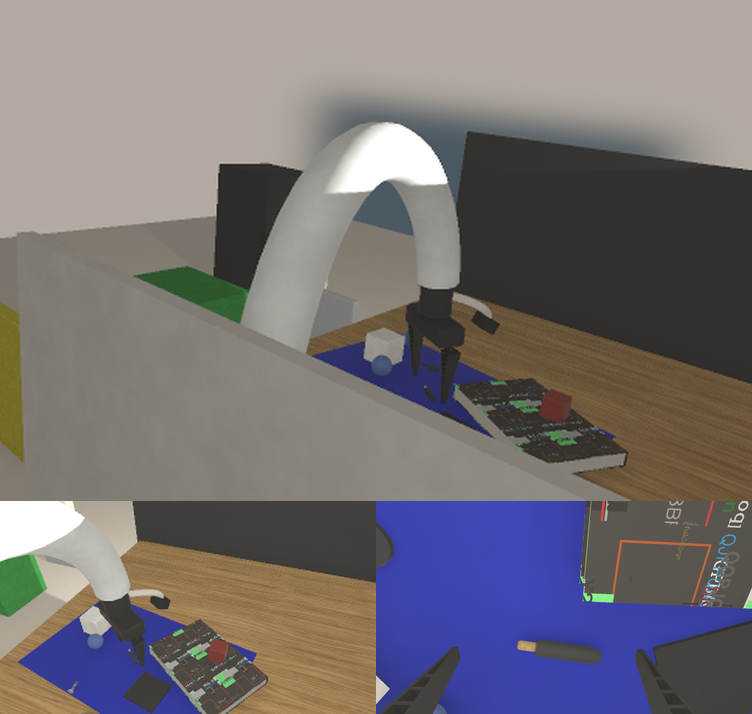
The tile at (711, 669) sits 0.150 meters from the camera.
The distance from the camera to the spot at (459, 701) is 0.166 meters.
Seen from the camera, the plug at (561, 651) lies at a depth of 0.136 meters.
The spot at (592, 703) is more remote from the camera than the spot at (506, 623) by 0.028 meters.
